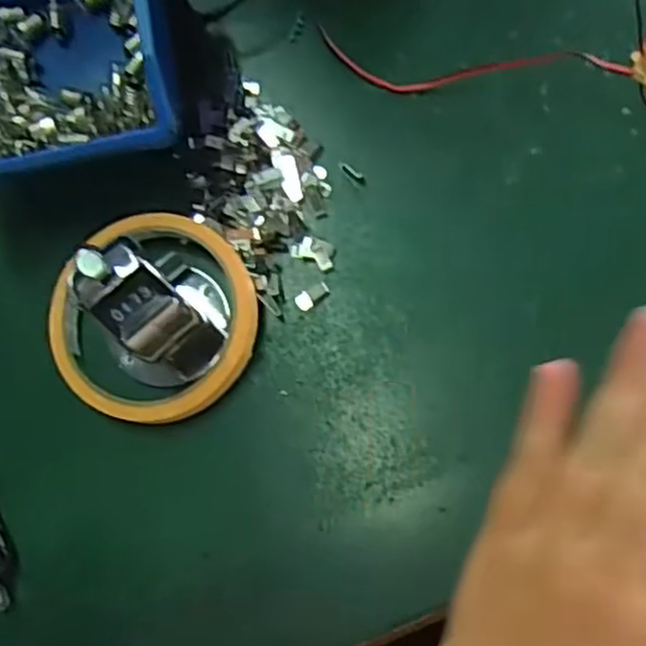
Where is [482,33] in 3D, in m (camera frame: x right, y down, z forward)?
(0.076, -0.130, 0.340)

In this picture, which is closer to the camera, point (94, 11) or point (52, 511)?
point (52, 511)

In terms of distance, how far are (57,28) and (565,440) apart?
0.314 m

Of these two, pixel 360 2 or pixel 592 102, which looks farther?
pixel 360 2

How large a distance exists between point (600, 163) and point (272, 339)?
16.5cm

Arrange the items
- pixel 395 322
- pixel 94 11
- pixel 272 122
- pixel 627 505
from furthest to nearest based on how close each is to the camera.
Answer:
1. pixel 94 11
2. pixel 272 122
3. pixel 395 322
4. pixel 627 505

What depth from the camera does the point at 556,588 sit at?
7.54 inches

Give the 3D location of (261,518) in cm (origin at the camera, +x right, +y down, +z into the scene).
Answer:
(-2.8, 9.2, 32.2)

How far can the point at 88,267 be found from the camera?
10.82 inches

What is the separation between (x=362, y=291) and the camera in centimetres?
31.5

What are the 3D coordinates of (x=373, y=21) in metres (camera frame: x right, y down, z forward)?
(0.028, -0.137, 0.357)

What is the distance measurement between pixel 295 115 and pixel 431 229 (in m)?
0.084

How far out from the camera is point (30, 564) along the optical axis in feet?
1.008

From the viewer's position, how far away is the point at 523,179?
31.4 centimetres

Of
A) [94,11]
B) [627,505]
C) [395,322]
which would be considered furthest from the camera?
[94,11]

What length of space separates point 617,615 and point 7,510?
0.259m

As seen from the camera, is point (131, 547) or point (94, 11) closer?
point (131, 547)

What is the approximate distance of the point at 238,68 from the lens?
0.364 m

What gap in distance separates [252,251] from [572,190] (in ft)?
0.473

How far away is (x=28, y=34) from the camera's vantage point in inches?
15.15

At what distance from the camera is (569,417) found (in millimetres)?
211

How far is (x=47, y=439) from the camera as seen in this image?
331 mm
